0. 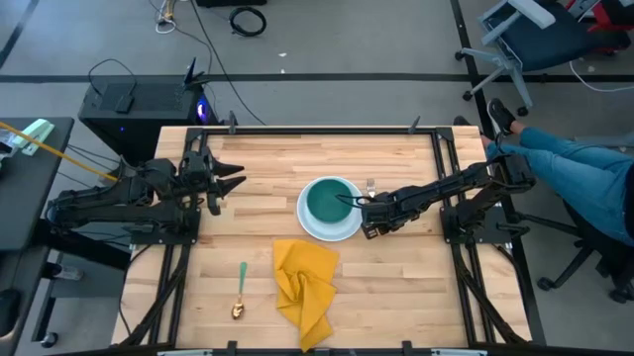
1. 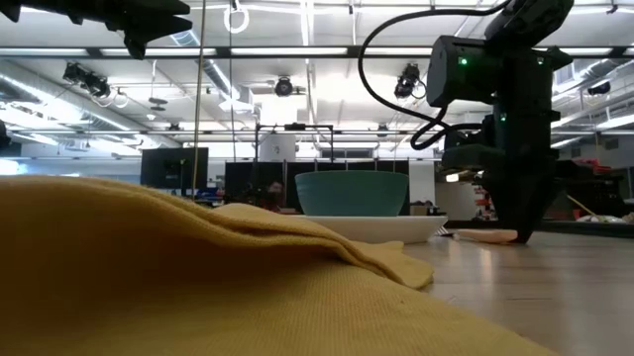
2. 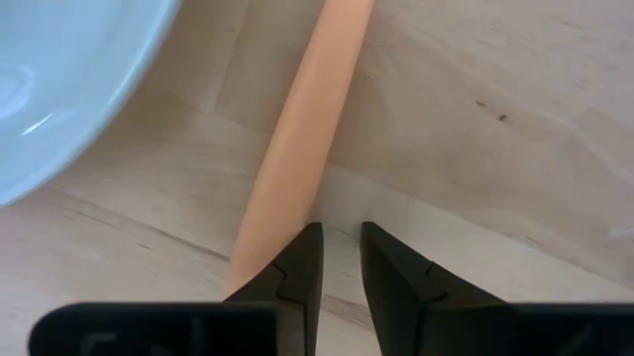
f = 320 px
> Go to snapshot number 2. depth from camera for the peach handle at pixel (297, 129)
9.1 cm.
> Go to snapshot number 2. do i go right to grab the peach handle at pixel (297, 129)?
No.
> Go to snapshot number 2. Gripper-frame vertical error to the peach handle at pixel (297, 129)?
3.7 cm up.
